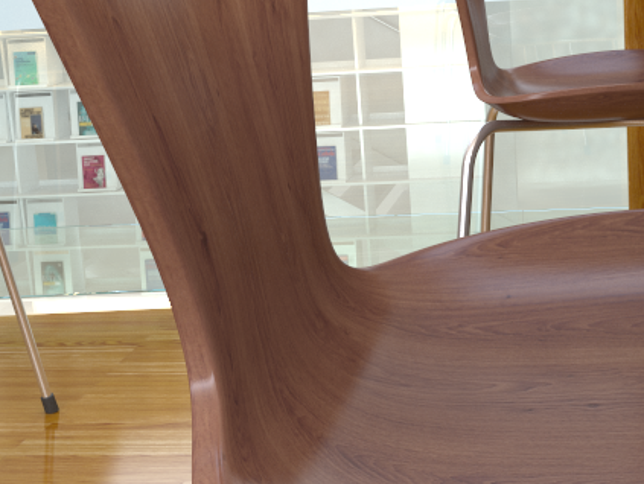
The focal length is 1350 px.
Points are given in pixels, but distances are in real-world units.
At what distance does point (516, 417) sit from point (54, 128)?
1.72 meters

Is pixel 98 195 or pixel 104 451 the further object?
pixel 98 195

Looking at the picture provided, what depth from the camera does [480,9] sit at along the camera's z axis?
4.77 feet

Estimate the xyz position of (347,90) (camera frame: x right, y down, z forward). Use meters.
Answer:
(0.04, -0.23, 2.05)

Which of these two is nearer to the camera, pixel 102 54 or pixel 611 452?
pixel 102 54

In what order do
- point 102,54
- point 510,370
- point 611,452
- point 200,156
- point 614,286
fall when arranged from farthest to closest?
point 614,286
point 510,370
point 611,452
point 200,156
point 102,54

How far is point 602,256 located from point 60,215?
1.61 m

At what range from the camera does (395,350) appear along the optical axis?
54cm

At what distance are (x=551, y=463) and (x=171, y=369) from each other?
1442 mm

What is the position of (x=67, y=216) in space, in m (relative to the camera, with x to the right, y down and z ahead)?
(-0.40, -0.04, 2.14)

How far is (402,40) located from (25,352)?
2.37 feet

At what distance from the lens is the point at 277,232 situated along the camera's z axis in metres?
0.49

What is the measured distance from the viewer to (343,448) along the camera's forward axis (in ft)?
1.44

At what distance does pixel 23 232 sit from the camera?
7.07ft

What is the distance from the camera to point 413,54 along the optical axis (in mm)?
2027

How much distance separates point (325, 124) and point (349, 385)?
1.59 metres

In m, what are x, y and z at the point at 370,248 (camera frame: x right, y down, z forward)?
(0.08, 0.01, 2.10)

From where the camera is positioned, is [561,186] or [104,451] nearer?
[104,451]

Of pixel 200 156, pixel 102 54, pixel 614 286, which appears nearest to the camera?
pixel 102 54

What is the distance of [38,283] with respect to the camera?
217 centimetres

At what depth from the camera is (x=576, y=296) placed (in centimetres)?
60

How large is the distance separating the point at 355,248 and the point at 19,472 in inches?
29.5

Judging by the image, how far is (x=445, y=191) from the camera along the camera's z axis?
6.77 feet
